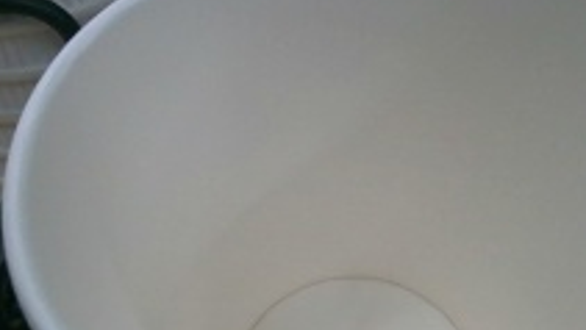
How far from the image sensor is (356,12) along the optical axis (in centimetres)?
8.9

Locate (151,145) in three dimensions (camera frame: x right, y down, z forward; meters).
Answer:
(-0.020, -0.003, 0.087)

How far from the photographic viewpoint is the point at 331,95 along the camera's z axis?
3.76 inches

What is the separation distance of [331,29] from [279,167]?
25mm

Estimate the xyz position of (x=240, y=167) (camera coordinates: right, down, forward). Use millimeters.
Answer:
(-9, 1, 100)

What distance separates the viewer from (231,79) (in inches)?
3.58

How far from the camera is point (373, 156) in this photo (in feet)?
0.335

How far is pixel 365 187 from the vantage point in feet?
0.351

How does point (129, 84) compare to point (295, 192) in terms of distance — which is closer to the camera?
point (129, 84)

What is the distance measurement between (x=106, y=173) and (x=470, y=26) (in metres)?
0.055

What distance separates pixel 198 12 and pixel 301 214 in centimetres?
4.4

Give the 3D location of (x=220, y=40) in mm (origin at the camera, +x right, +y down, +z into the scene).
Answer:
(-10, -18, 88)

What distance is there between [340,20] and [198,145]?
28 millimetres

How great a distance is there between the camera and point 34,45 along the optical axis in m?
0.176

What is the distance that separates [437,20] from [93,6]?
0.124 metres

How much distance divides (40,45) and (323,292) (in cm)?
11.1

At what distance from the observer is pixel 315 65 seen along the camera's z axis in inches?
3.64

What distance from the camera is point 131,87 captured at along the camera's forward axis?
0.272 ft

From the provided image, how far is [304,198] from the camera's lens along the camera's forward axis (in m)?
0.110
